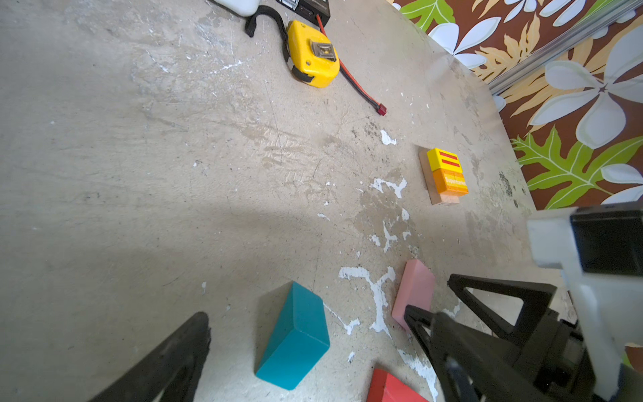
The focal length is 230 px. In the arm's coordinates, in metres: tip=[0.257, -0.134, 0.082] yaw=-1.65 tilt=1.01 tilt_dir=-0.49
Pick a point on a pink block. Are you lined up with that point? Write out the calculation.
Pink block: pixel (414, 293)
Where the gripper would land if lowered vertically: (259, 321)
Error right in the image ≈ 0.146 m
Error up in the image ≈ 0.018 m
Image right, in the arm's axes = (cos(yaw), sin(yaw)) = (cos(-1.65), sin(-1.65)) = (-0.079, -0.997)
Image up, in the arm's axes = (-sin(yaw), cos(yaw)) = (0.997, -0.079)
Move = error right × image right + error up × image up = 0.146 × (-0.079, -0.997) + 0.018 × (0.997, -0.079) = (0.006, -0.147) m
New position = tip + move = (0.257, -0.134) + (0.006, -0.147) = (0.263, -0.281) m
Length of the move = √(0.006² + (-0.147)²) = 0.147 m
Lined up (within 0.02 m)? 0.147 ≥ 0.02, so no
